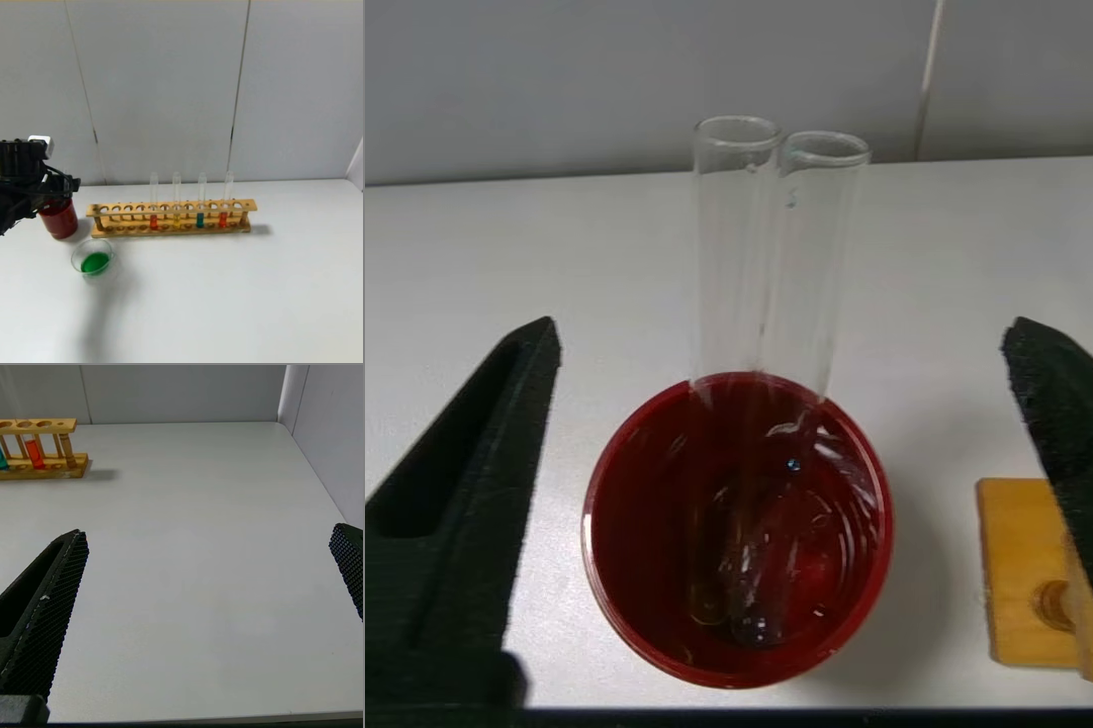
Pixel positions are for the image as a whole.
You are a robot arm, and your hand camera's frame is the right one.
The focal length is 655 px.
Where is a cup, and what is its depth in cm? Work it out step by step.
Position in the image: (635, 607)
Endpoints: (737, 372), (737, 687)
Size in pixels = 687 − 372 = 315 px
Actual size ≈ 8.1 cm
Distance from the camera = focal length × actual size ÷ size in pixels = 655 × 8.1 ÷ 315 = 16.8 cm
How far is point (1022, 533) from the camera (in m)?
0.232
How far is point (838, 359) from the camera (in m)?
0.285
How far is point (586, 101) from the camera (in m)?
0.303
